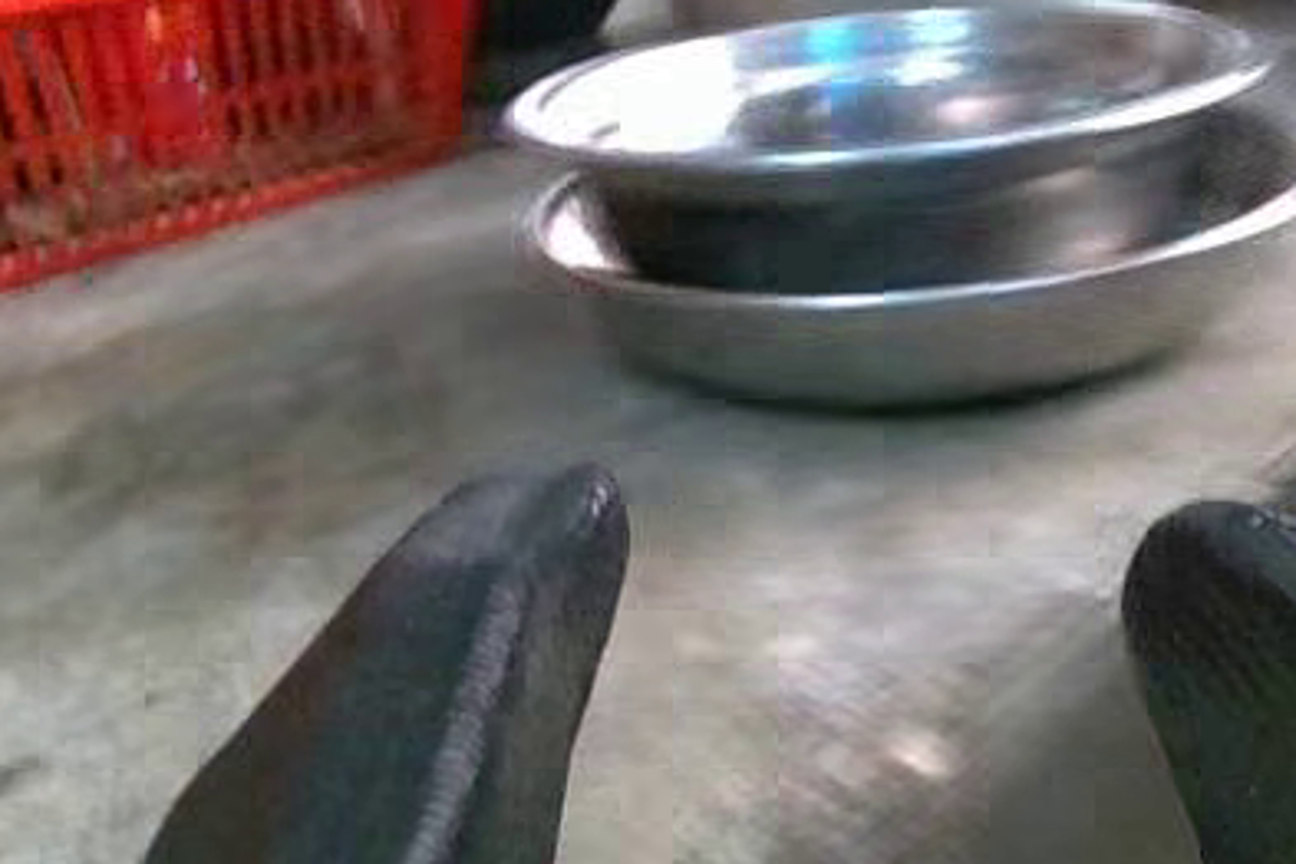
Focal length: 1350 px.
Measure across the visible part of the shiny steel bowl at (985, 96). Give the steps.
True size ≈ 14.6 cm
Edges: (524, 143), (1268, 68)
Size in the image = √((1268 - 524)² + (143 - 68)²) = 748 px
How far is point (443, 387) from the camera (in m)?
0.297
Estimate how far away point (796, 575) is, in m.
0.209
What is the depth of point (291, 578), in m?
0.225
